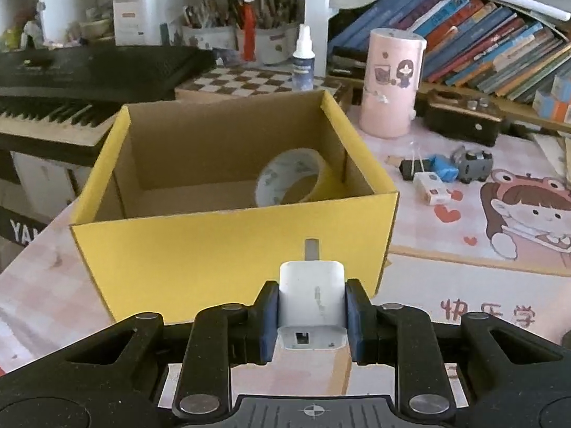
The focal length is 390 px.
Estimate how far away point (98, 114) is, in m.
0.606
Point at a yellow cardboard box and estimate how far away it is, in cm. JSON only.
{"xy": [172, 236], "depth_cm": 25.3}
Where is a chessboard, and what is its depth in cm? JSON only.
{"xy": [222, 82], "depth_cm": 65.9}
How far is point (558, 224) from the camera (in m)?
0.451
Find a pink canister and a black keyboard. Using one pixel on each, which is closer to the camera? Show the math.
Pink canister: pixel (394, 59), depth: about 53.9 cm
Black keyboard: pixel (41, 103), depth: about 64.9 cm
Depths: 53.9 < 64.9
Answer: pink canister
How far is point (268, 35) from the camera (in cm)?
82.4
